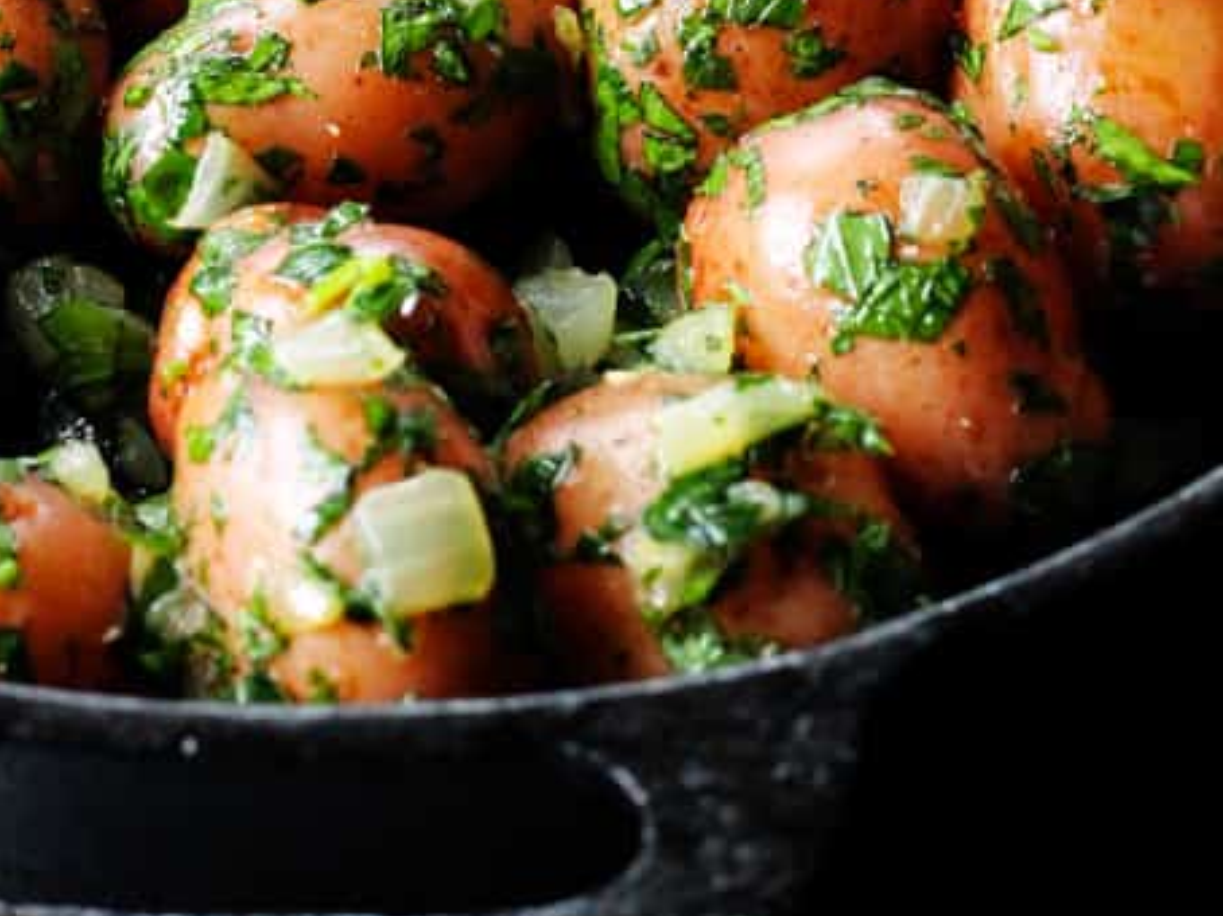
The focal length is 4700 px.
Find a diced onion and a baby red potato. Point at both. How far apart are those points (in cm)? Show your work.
Diced onion: at (728, 421), depth ≈ 53.9 cm
Baby red potato: at (340, 84), depth ≈ 58.9 cm
Gap in the image plane ≈ 5.7 cm
Depth gap = 58.9 - 53.9 = 5.0 cm
Total distance = √(gap in the image plane² + depth gap²) = √(5.7² + 5.0²) = 7.6 cm
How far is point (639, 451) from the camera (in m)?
0.542
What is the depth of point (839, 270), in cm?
55.4
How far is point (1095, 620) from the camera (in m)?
0.498
